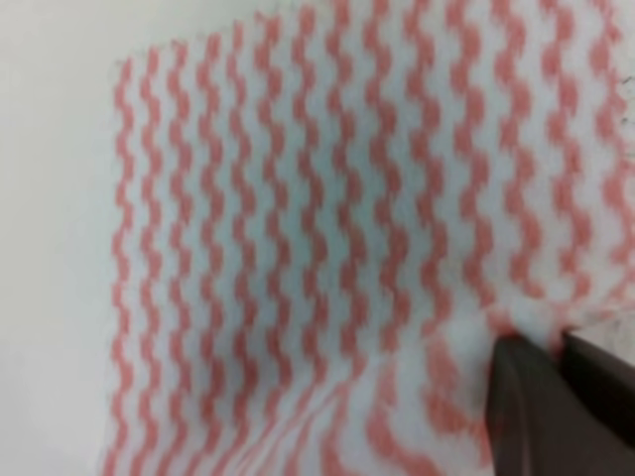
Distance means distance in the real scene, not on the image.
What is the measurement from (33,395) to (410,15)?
209mm

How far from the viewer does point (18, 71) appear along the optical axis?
27.6 centimetres

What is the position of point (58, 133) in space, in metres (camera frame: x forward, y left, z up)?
(0.264, 0.108, 0.053)

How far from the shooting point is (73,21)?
0.265 m

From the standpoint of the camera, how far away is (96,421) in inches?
9.42

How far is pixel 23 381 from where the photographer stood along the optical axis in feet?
0.839

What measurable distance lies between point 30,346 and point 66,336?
20 mm

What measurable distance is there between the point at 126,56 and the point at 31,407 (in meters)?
0.151

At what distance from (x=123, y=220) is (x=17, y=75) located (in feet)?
0.307

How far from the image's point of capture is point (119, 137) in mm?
249

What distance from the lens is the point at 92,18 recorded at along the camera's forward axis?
0.261m

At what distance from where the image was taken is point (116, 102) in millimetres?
251

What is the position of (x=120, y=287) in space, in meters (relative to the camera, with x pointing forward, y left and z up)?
(0.241, 0.074, -0.012)

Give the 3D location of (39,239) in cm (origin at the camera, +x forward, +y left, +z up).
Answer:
(26.2, 11.5, 0.7)

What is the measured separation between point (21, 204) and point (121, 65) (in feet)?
0.251

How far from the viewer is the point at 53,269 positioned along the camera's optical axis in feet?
0.841

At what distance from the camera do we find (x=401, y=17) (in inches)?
8.10

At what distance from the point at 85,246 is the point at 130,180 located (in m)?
0.034
